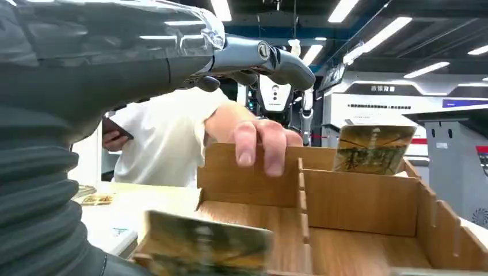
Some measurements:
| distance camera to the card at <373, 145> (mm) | 196 |
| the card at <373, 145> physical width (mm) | 55 |
